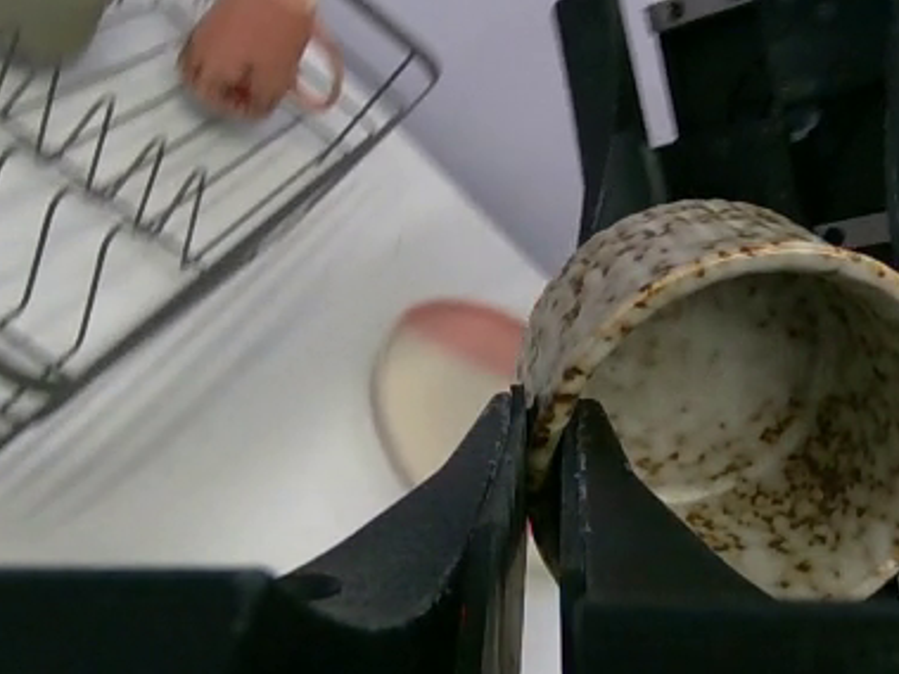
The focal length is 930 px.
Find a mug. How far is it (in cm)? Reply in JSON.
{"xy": [240, 60], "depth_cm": 58.3}
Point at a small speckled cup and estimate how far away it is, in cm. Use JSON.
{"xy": [776, 380], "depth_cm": 17.5}
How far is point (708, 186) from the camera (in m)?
0.278
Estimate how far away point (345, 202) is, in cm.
67.2
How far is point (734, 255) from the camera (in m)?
0.128
